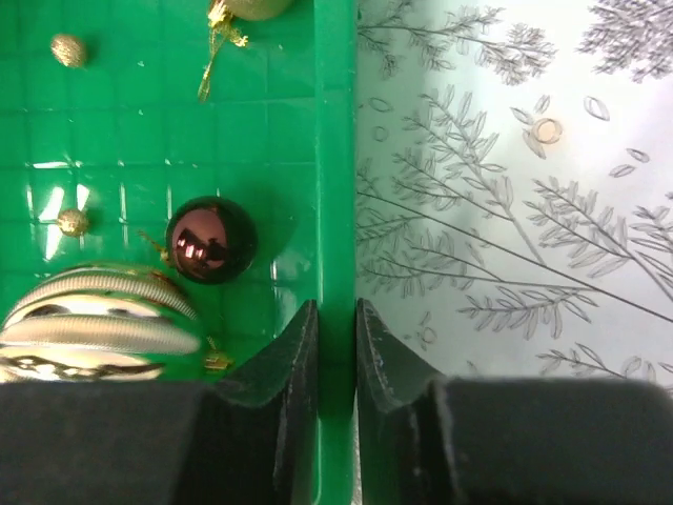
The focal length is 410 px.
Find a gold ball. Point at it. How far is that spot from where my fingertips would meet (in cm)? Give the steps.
Where the fingertips would meet: pixel (335, 310), depth ≈ 14.9 cm
Gold ball: pixel (68, 49), depth ≈ 18.4 cm
Forward = object depth - fingertip depth = 18.4 - 14.9 = 3.5 cm
Right of the fingertips ≈ -12.1 cm
Down from the fingertips ≈ -11.3 cm
Total distance = √(forward² + right² + down²) = √(3.5² + (-12.1)² + (-11.3)²) = 16.9 cm
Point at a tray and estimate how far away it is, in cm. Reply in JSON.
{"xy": [113, 137], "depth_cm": 19.3}
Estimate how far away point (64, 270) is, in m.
0.16
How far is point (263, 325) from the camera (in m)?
0.19
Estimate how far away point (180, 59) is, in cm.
18.2
